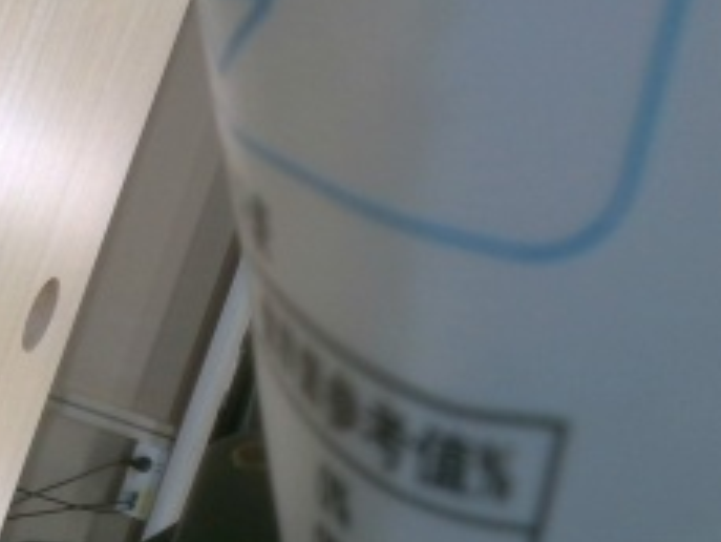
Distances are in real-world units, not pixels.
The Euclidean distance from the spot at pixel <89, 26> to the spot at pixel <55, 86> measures 38 mm.
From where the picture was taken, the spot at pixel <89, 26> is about 338 mm away.
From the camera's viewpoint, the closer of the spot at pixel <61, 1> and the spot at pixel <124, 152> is the spot at pixel <61, 1>.
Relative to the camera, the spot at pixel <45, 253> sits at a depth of 398 mm.
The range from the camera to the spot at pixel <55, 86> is 324 mm.
